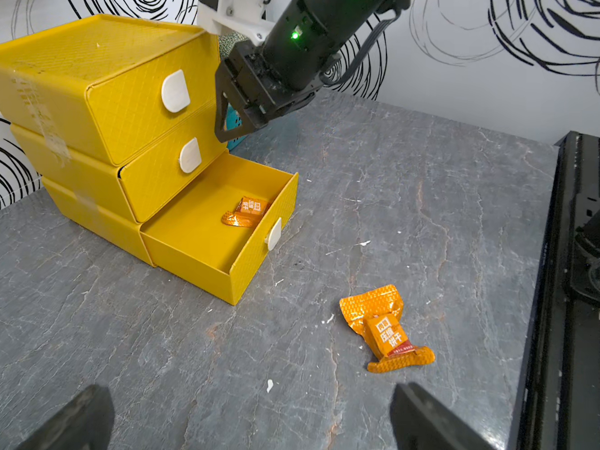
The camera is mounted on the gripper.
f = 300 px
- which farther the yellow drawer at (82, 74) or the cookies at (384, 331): The cookies
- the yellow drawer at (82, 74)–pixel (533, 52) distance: 29.4 inches
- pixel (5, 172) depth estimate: 17.3 inches
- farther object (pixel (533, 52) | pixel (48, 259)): Pixel (533, 52)
